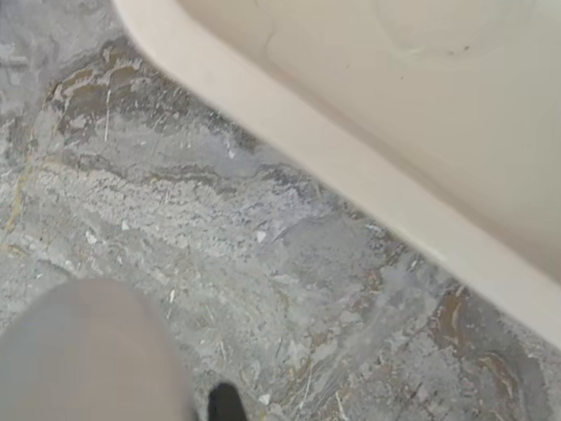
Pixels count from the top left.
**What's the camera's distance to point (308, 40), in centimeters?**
30.1

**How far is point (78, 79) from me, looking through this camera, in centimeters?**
27.3

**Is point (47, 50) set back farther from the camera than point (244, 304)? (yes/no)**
No

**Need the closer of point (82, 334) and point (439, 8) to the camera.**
point (82, 334)

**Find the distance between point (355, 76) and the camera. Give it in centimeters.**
31.2

